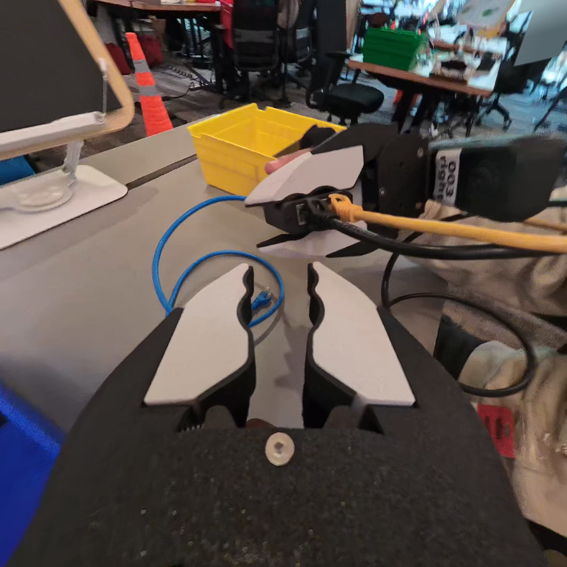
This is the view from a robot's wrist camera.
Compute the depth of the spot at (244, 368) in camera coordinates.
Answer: 0.070m.
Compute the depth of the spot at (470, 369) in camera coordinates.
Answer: 0.350m.
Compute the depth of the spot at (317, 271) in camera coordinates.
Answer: 0.116m.
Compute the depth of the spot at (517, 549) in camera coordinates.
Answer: 0.040m.
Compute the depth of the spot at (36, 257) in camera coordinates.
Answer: 0.338m.
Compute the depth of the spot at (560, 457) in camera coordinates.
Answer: 0.229m.
